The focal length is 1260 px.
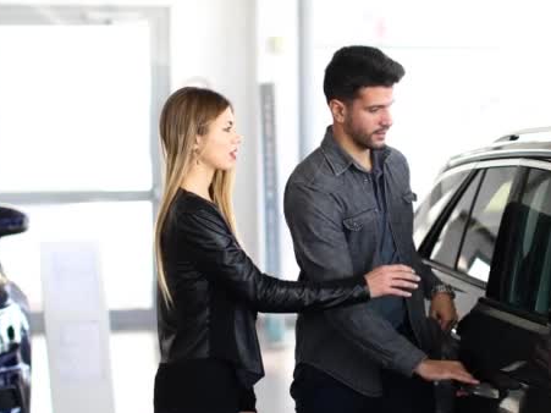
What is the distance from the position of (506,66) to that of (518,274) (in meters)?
6.92

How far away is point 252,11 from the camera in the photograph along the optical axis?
926 cm

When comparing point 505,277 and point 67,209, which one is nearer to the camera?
point 505,277

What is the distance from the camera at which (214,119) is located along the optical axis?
282 centimetres

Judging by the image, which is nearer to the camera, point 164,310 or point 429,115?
point 164,310

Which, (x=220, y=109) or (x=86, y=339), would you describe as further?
(x=86, y=339)

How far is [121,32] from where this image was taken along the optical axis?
940 cm

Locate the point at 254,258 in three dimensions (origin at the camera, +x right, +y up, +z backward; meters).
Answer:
(-0.16, -0.39, -9.39)

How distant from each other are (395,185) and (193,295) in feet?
2.06

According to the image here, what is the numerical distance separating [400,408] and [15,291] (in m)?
2.16

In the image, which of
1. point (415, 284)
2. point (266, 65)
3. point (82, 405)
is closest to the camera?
point (415, 284)

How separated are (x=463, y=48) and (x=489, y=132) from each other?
693 mm

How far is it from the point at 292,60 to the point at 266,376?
2.78 metres

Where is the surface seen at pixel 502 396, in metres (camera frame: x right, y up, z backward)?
(0.48, -0.40, -2.64)

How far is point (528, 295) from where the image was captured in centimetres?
285

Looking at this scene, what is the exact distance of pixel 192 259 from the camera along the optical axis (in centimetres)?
274

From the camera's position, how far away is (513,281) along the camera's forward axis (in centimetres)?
293

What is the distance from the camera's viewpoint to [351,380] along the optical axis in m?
2.98

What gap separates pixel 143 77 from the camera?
9.43 metres

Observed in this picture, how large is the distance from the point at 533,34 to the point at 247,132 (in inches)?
91.0

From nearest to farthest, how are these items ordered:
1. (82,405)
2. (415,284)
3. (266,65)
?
(415,284) < (82,405) < (266,65)

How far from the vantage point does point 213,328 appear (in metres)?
2.74

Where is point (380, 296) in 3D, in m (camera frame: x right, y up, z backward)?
(0.23, -0.20, -2.80)
